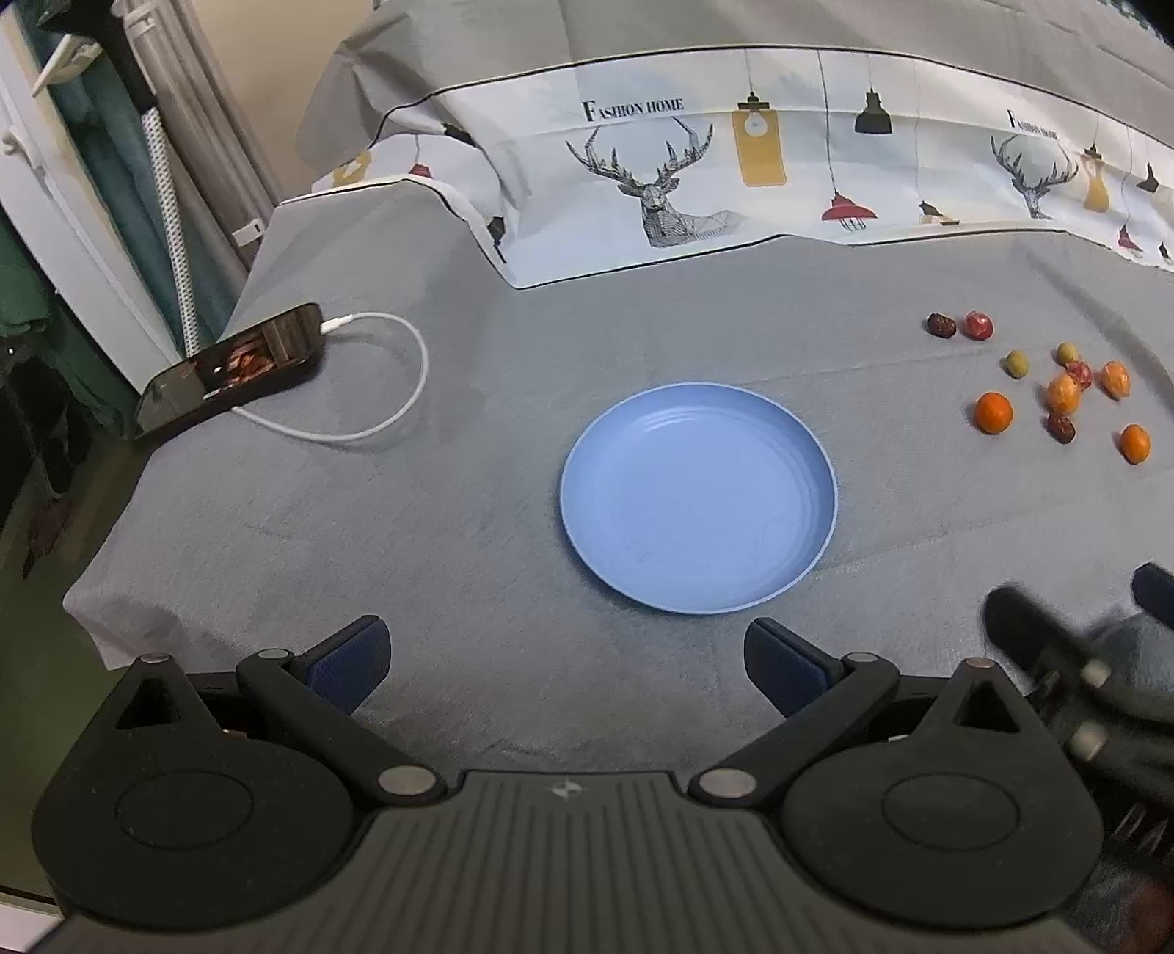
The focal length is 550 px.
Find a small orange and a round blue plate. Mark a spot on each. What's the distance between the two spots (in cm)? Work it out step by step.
Small orange: pixel (992, 412), depth ≈ 36.5 cm
Round blue plate: pixel (698, 498), depth ≈ 39.2 cm
Difference across the image ≈ 28.0 cm
Depth difference = 39.2 − 36.5 = 2.7 cm
Distance = √(difference across the image² + depth difference²) = √(28.0² + 2.7²) = 28.1 cm
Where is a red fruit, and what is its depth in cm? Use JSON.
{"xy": [976, 326], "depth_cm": 42.3}
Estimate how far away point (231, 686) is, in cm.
8.2
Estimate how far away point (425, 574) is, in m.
0.312
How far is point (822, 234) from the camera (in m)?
0.561
